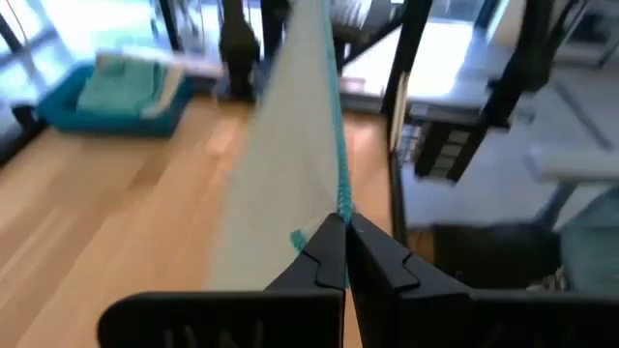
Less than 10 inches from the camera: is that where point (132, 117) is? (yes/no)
No
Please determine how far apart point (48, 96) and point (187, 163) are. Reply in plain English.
approx 12.6 inches
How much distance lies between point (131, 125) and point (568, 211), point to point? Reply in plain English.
They're about 41.7 inches apart.
